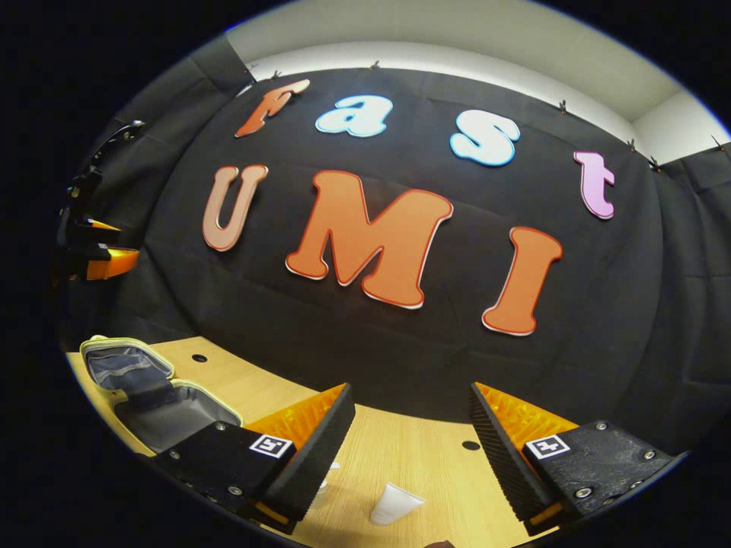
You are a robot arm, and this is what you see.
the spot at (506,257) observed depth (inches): 20.1
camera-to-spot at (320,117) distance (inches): 24.5
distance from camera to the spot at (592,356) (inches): 17.5
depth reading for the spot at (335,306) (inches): 22.8
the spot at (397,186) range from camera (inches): 22.1
